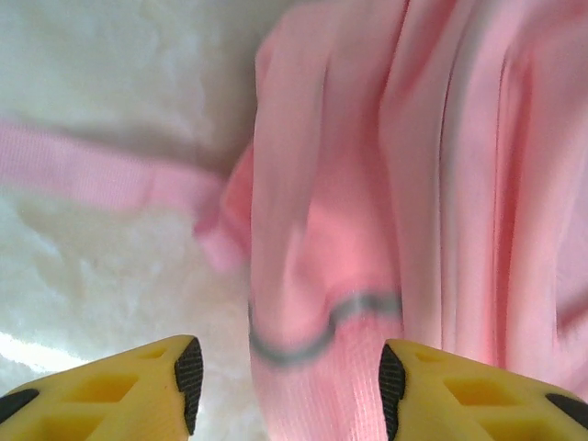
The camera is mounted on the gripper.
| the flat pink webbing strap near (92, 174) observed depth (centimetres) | 16.3 |
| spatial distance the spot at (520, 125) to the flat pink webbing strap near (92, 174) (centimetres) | 19.3 |
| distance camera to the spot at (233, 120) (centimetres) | 18.7 |
